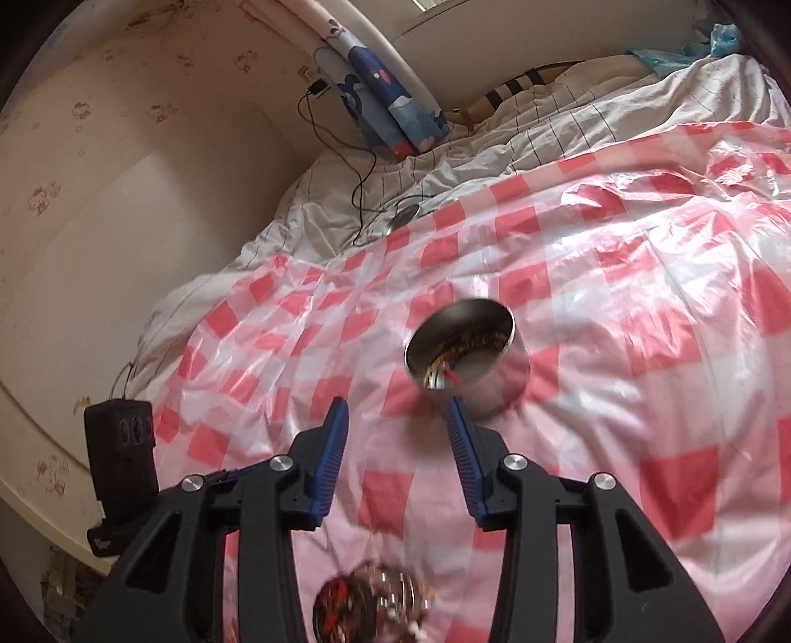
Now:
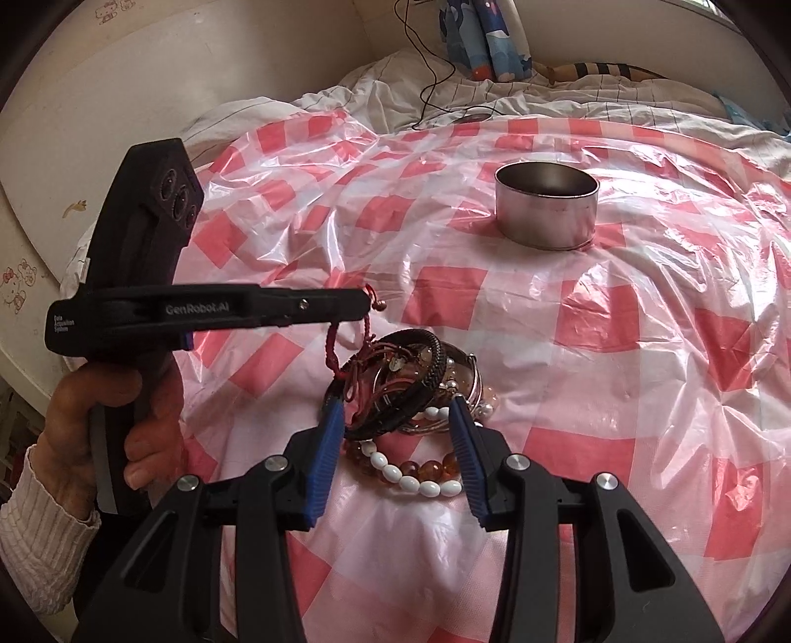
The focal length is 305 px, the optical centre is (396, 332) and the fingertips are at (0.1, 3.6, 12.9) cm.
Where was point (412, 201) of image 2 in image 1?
[350, 380]
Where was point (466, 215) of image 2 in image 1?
[397, 392]
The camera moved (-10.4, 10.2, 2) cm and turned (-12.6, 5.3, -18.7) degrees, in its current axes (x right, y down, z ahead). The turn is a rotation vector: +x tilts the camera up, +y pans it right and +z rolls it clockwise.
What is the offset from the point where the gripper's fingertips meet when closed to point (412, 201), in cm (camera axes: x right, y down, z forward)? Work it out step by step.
In image 1: (350, 380)
Lens distortion: small
Corrected for the turn = (350, 380) rotated by (12.6, -5.3, 18.7) degrees = (319, 292)
Disparity in x = 319 - 412 = -93 px
Pixels from centre = 319 - 396 = -77 px
Depth = (focal length * move right - pixels from centre * move ahead) / disparity = (305 * (-10.4) - (-77) * 2) / (-93) = (-3172 - (-154)) / (-93) = -3018 / (-93) = 32.5 cm
Right of the camera ~ 1.8 cm
Down from the camera ~ -15.0 cm
Offset = (right, down, depth) - fingertips = (1.8, -15.0, 32.5) - (0.1, 3.6, 12.9) = (1.7, -18.6, 19.6) cm
Between the fingers? no
